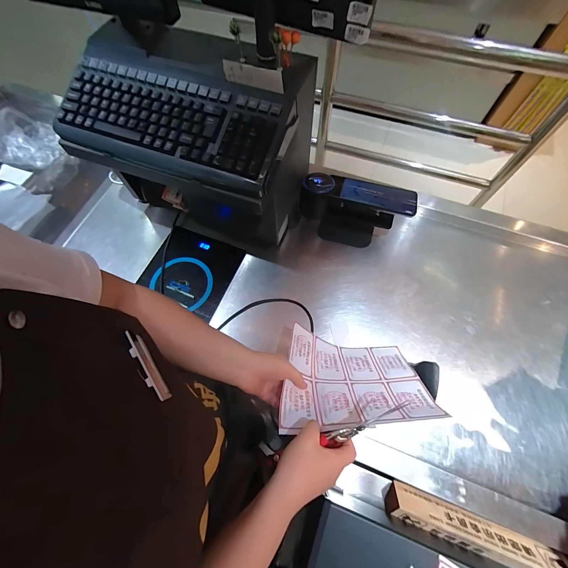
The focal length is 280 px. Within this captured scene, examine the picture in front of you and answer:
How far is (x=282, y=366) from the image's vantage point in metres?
0.412

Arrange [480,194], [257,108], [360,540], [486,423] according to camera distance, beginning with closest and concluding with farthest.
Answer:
[360,540], [257,108], [486,423], [480,194]

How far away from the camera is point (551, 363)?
52.8cm

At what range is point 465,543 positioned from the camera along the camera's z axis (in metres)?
0.412

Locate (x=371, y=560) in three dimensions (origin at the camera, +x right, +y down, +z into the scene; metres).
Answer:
(0.110, 0.349, 0.348)

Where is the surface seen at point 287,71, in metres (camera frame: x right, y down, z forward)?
(0.005, -0.328, 0.427)

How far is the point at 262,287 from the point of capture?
0.622 m

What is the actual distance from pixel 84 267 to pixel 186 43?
1.632 ft

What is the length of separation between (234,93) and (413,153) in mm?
1882

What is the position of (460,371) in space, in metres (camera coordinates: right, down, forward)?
(0.338, 0.168, 0.527)

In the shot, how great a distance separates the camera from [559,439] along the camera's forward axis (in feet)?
1.582

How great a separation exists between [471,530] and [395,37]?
1365 mm

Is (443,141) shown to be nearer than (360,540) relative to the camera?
No

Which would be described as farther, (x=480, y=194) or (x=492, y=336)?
(x=480, y=194)

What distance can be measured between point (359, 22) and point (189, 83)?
26.4 centimetres

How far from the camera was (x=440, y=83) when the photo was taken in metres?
1.647

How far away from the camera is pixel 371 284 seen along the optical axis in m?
0.605

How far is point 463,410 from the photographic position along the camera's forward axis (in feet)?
1.634

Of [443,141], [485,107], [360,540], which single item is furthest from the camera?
[443,141]

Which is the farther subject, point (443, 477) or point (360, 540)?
point (443, 477)

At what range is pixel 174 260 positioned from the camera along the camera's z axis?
64.8cm

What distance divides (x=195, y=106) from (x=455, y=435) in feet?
2.316

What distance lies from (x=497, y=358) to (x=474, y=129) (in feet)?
4.111
